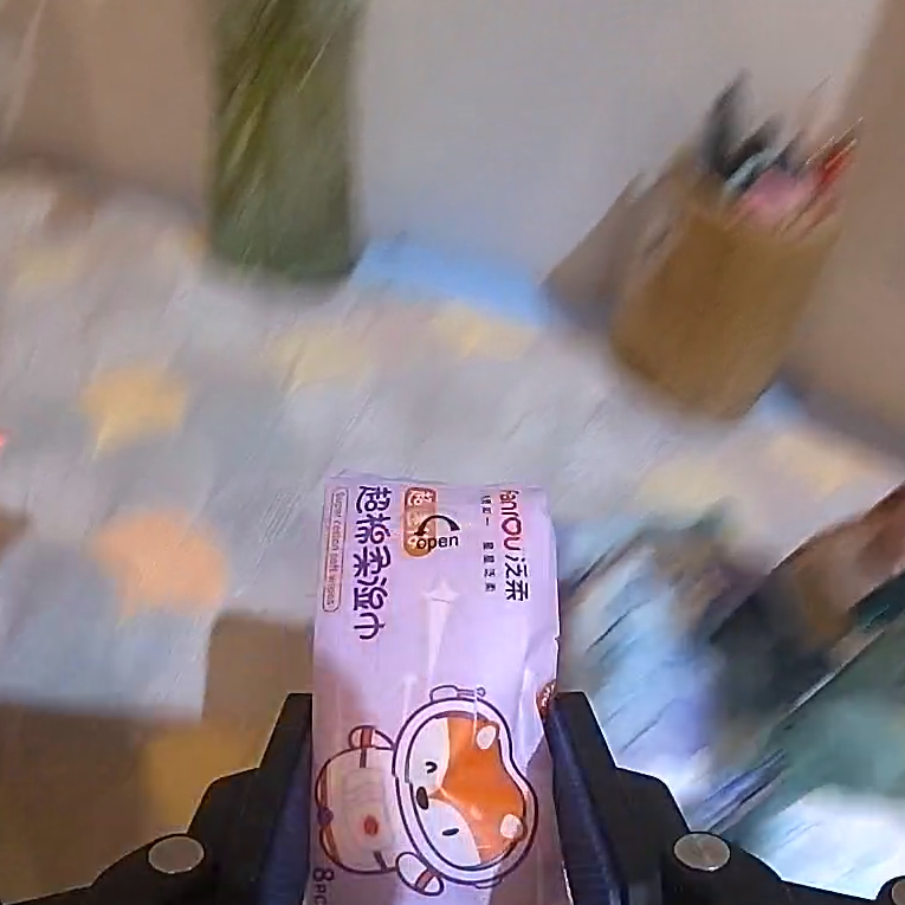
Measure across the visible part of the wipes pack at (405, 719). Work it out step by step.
True span ≈ 3.7 cm
Edges: (313, 720), (542, 719)
Span in pixels = √((542 − 313)² + (720 − 719)²) = 229 px
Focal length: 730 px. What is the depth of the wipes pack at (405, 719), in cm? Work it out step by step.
Distance = focal length × true span ÷ span in pixels = 730 × 3.7 ÷ 229 = 11.8 cm
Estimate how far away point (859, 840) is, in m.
0.163
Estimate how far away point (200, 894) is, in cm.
7.2
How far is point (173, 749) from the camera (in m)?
0.222
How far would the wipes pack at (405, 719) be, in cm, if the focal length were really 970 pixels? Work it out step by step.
Distance = focal length × true span ÷ span in pixels = 970 × 3.7 ÷ 229 = 15.7 cm
